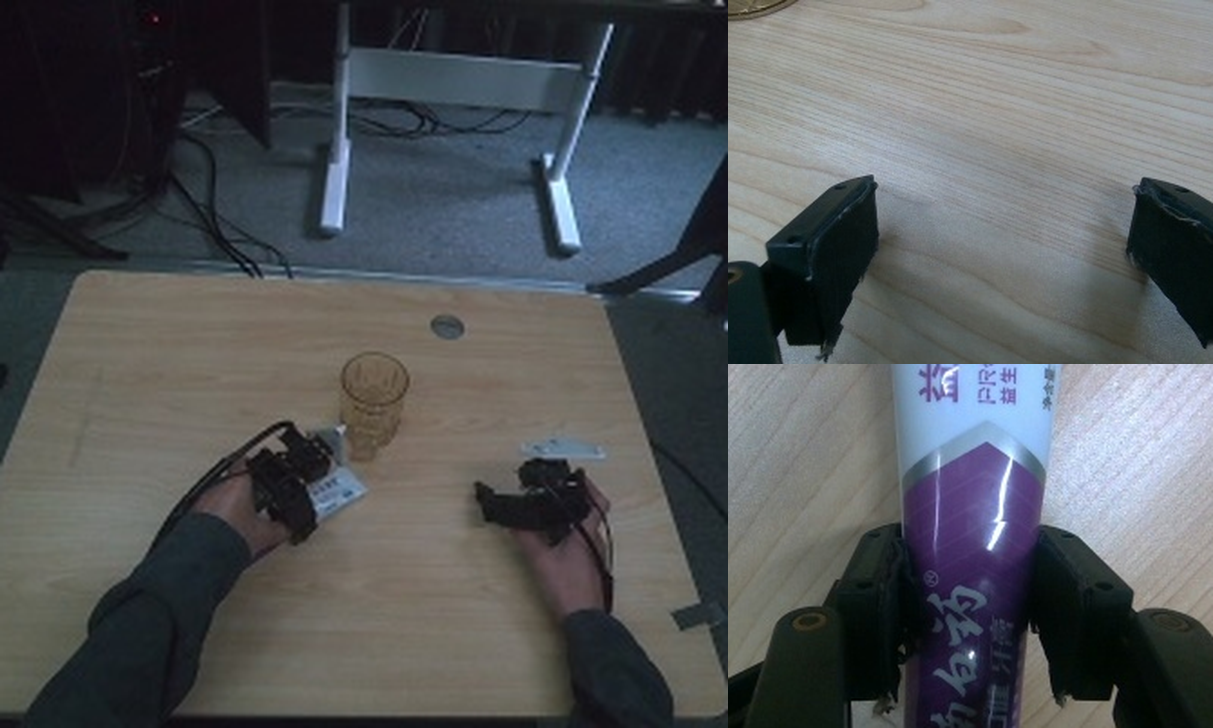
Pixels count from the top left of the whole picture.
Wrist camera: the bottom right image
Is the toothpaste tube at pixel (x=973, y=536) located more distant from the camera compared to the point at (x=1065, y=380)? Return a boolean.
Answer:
false
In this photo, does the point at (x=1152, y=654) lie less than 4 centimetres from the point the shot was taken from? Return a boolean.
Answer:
false
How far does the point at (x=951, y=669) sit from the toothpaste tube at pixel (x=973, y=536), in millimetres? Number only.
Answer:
26
